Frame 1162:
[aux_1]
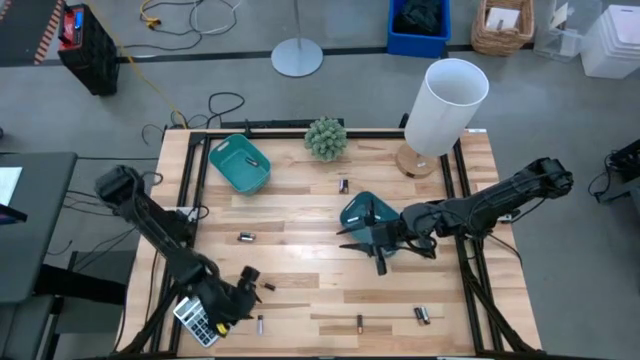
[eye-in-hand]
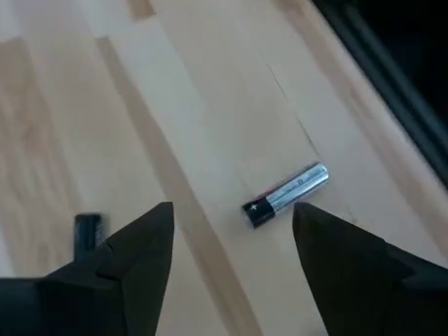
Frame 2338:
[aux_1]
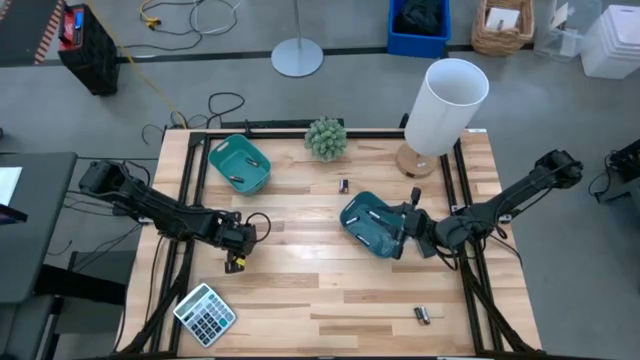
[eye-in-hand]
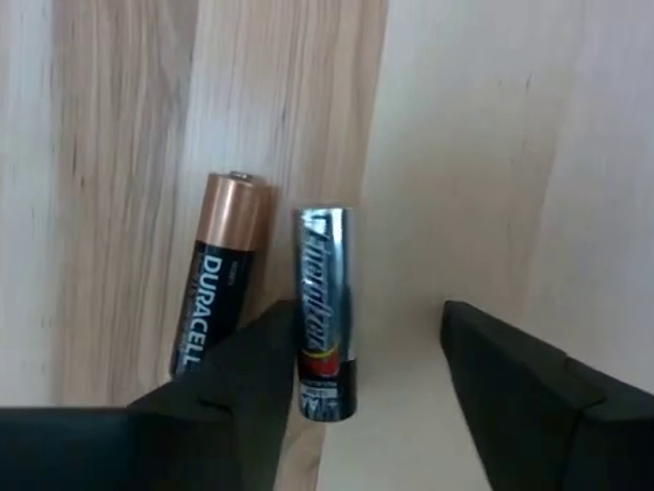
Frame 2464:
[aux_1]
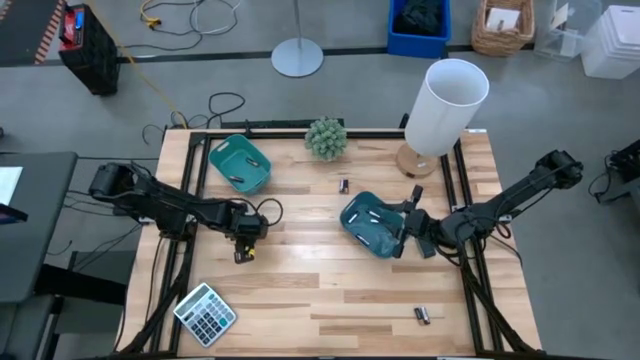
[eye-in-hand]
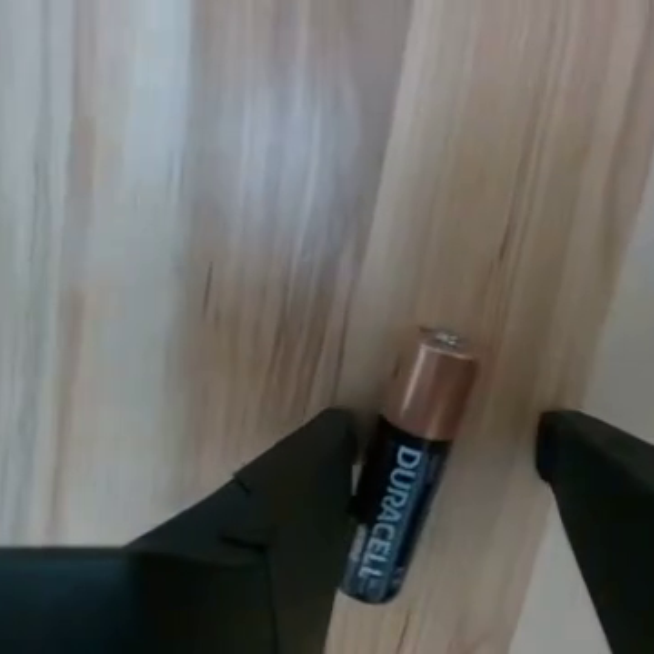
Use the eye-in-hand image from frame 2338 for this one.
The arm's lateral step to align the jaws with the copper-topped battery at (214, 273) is 1.3 inches to the left.
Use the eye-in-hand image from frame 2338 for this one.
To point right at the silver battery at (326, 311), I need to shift 0.4 inches to the left and 0.5 inches up.
